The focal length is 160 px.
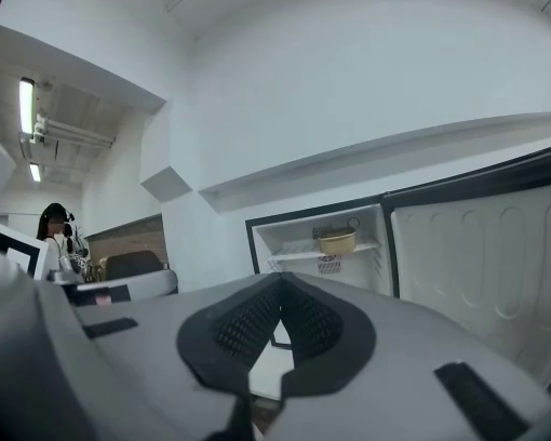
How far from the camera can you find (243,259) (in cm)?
103.2

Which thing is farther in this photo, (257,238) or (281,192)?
(281,192)

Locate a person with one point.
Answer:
[54,231]

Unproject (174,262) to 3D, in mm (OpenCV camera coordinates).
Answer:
(-698, 302, 1044)

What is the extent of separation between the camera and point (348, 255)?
59.4cm

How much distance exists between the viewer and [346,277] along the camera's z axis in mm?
605

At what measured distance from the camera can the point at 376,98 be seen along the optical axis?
534 millimetres

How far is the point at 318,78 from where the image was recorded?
0.620 m

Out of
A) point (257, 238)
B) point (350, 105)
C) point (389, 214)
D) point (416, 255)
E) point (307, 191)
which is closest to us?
point (416, 255)

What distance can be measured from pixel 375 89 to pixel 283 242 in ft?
2.719

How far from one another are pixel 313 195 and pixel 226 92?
0.850 meters

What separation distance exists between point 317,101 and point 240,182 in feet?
1.955

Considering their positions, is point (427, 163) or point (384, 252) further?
point (427, 163)

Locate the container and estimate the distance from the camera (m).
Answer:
[335, 241], 0.434 m

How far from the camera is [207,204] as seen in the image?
3.334 feet

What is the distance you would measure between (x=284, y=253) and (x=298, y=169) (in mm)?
502

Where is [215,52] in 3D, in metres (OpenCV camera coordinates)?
(-0.503, -1.293, 0.848)

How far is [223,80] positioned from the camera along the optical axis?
2.723 feet

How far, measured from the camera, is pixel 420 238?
0.237 m
